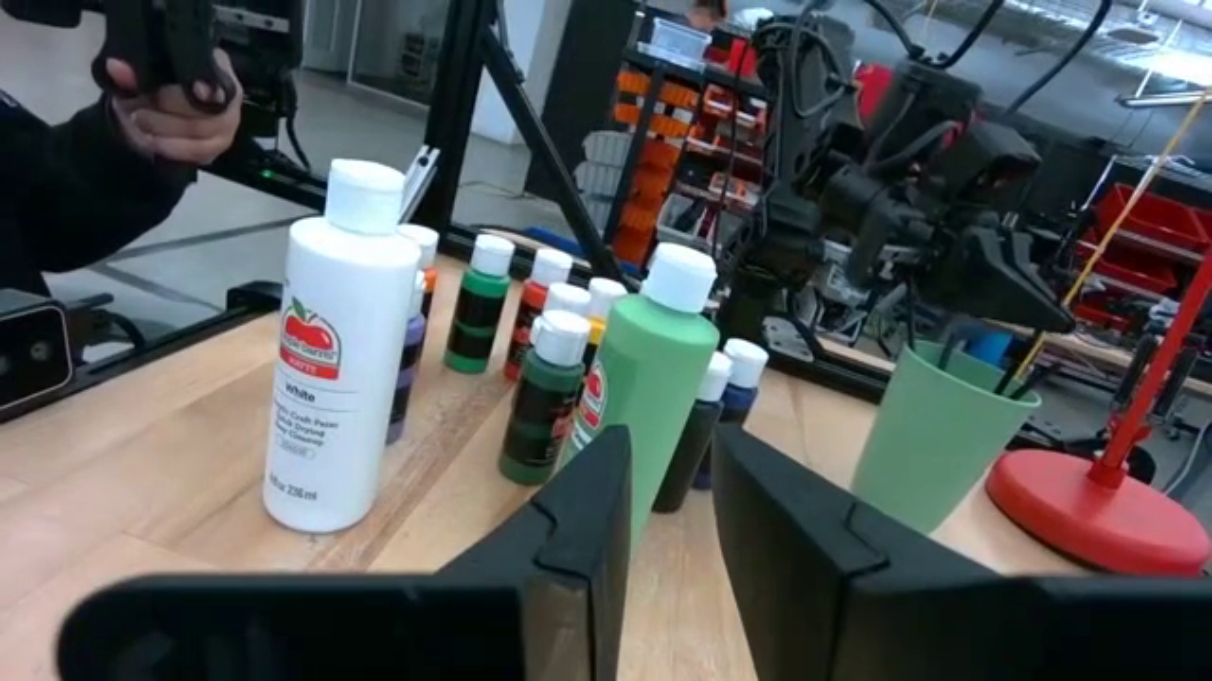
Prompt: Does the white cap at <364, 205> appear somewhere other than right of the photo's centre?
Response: yes

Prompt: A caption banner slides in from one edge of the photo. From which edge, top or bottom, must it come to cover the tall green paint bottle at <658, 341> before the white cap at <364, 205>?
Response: bottom

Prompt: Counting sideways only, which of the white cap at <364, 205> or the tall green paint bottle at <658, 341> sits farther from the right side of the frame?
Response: the white cap

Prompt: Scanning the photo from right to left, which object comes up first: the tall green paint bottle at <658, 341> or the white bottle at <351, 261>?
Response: the tall green paint bottle

